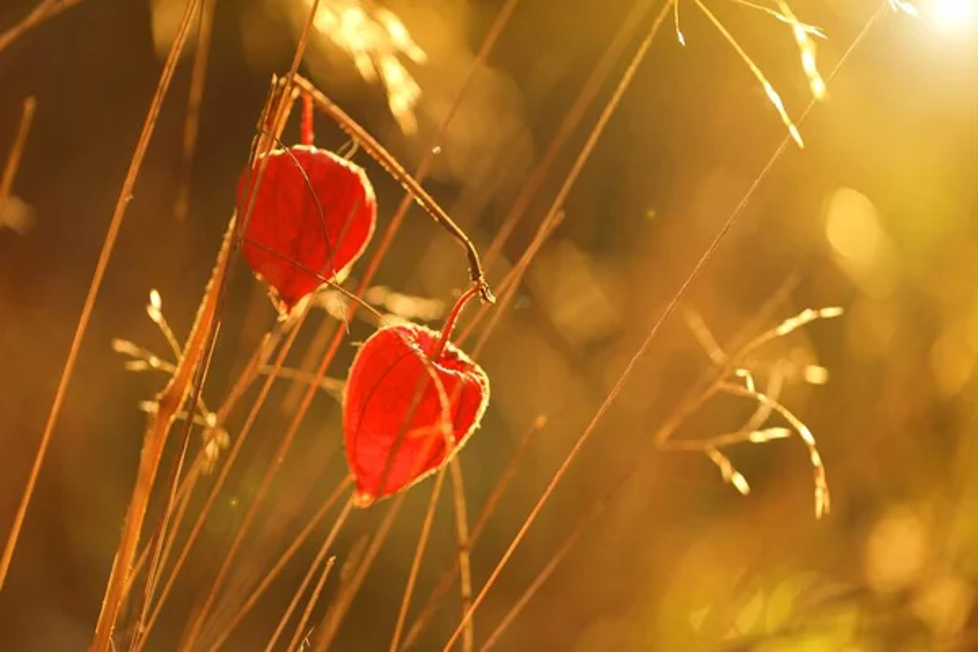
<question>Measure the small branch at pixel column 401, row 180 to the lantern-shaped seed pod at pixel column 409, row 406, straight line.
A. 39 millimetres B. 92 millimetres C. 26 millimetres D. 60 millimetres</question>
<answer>D</answer>
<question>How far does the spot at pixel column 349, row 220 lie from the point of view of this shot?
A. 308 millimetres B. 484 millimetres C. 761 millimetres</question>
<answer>B</answer>
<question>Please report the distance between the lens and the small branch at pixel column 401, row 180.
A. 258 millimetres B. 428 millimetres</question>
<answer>B</answer>
